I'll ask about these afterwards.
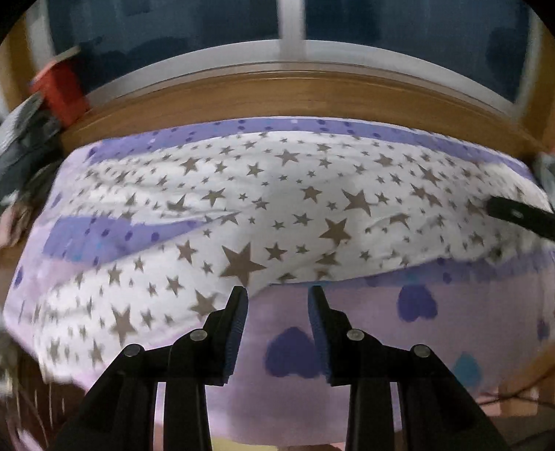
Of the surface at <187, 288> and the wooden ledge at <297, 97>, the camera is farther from the wooden ledge at <297, 97>.
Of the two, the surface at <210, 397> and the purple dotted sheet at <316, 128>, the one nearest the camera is the surface at <210, 397>.
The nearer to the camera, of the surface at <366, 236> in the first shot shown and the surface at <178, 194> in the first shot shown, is the surface at <366, 236> in the first shot shown.
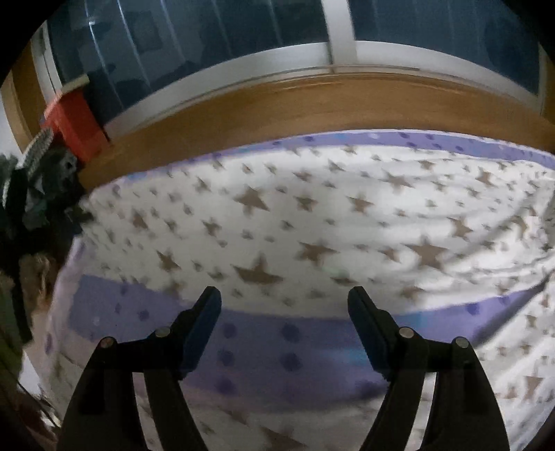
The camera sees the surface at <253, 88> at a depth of 229 mm.
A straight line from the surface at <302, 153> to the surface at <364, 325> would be 196 mm long.
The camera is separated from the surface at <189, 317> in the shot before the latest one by 160 mm.
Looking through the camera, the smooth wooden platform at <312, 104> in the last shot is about 238 mm away.
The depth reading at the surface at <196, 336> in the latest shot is 77 mm.
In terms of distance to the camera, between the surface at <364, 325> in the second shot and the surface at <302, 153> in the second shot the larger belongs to the surface at <302, 153> in the second shot.
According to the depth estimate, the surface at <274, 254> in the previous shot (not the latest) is 191 mm from the camera.
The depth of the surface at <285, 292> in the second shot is 141 mm.
